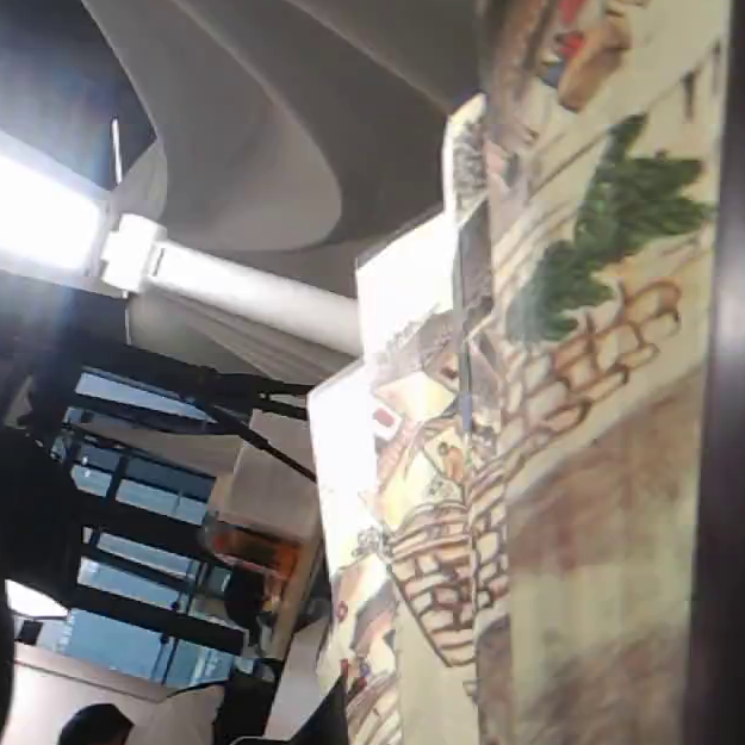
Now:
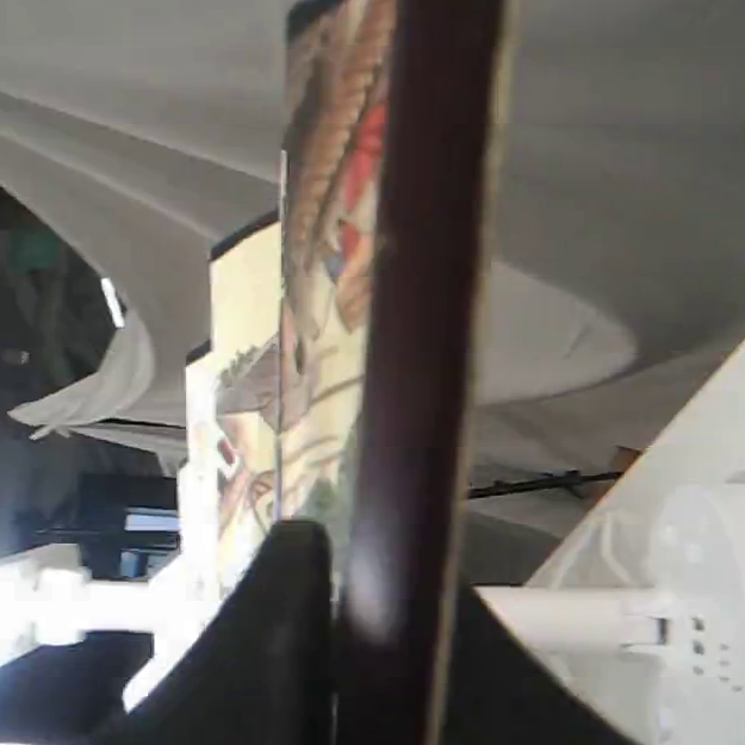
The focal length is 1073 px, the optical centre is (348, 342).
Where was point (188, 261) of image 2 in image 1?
hidden
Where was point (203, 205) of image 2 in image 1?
[255, 48]
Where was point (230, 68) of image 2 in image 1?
out of view
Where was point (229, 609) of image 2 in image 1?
on the gripper
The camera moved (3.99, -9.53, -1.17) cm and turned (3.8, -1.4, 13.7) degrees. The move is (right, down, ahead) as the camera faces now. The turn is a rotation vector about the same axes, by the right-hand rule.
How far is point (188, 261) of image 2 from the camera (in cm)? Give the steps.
Match in image 1: hidden, so can't triangulate
Depth ≈ 211.1 cm
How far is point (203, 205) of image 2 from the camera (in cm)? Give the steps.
Match in image 1: (255, 48)
Lens distortion: small
With the camera's turn undone = (255, 48) rotated by (-3.8, 1.4, -13.7) degrees = (225, 150)
Parallax in y = 150 - 205 = -55 px
Pixels from centre = 150 - 342 = -192 px
Depth = (focal length × move down - pixels from centre × move ahead) / parallax = (1073 × (-9.53) - (-192) × (-1.17)) / (-55) = (-10225.69 - 224.64) / (-55) = -10450.33 / (-55) = 190.0 cm
